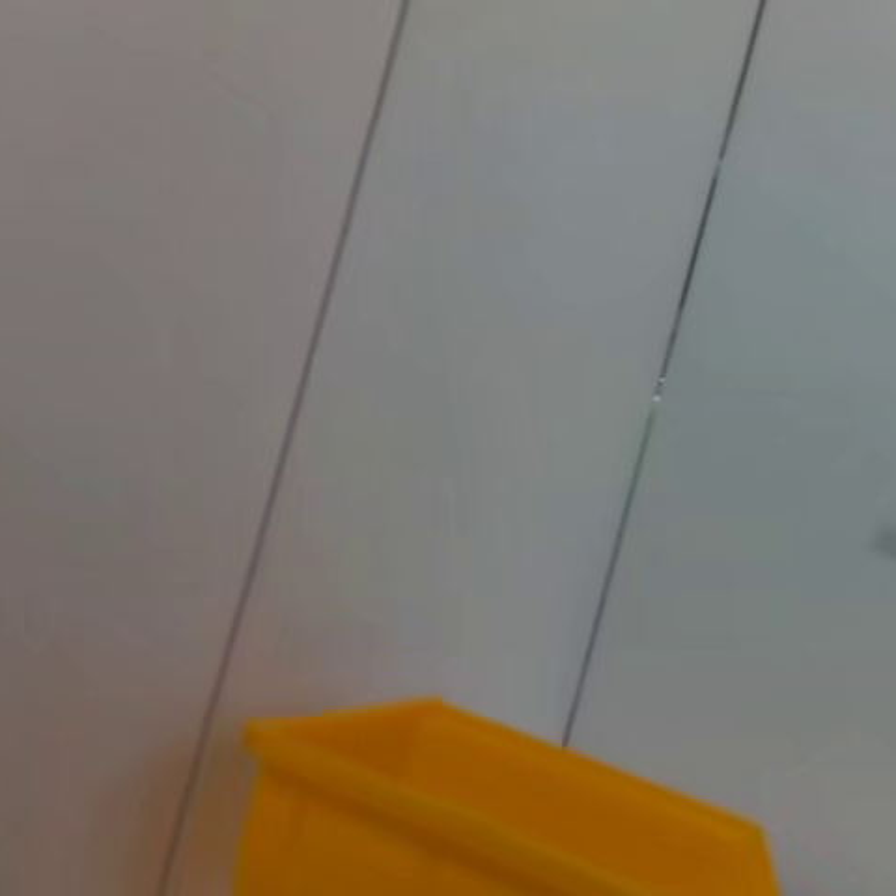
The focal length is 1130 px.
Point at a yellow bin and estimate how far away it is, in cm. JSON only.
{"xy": [422, 798], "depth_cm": 44.0}
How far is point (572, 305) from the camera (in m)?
0.705
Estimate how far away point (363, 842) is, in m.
0.453
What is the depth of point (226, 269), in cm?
46.2
